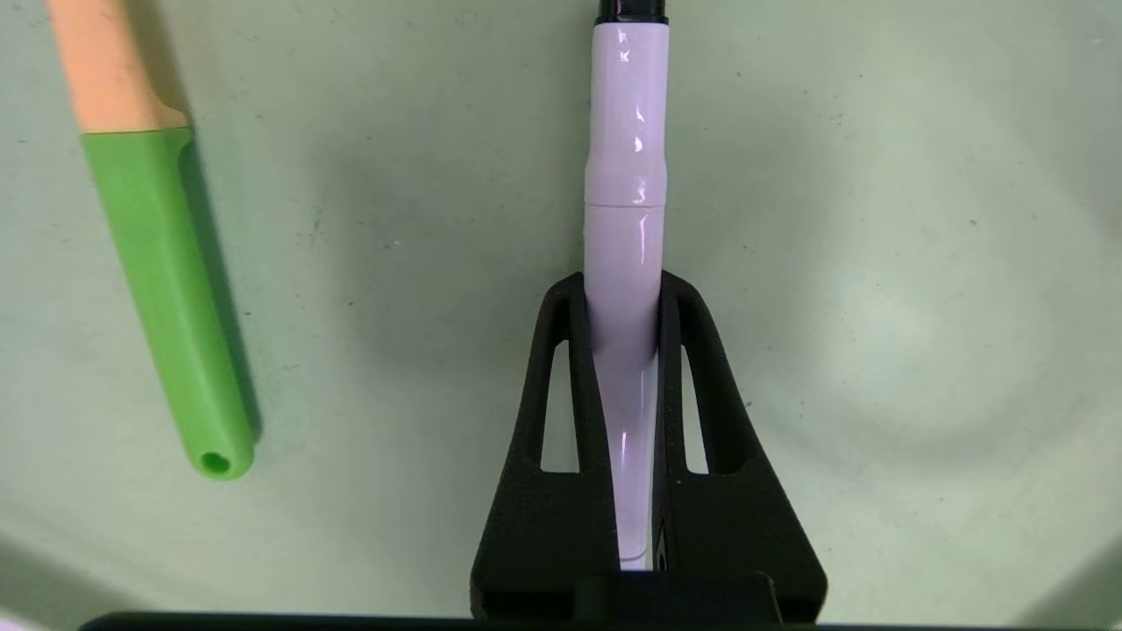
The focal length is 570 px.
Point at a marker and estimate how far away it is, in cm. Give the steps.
Position in the image: (625, 172)
Opposite edges: (585, 281), (659, 285)
Apparent size = sqrt((659 - 585)^2 + (285 - 281)^2) = 74 px
Real size ≈ 1.9 cm
Depth = focal length * real size / apparent size = 570 * 1.9 / 74 = 14.6 cm
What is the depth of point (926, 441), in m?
0.143
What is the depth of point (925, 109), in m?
0.118
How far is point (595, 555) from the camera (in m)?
0.090
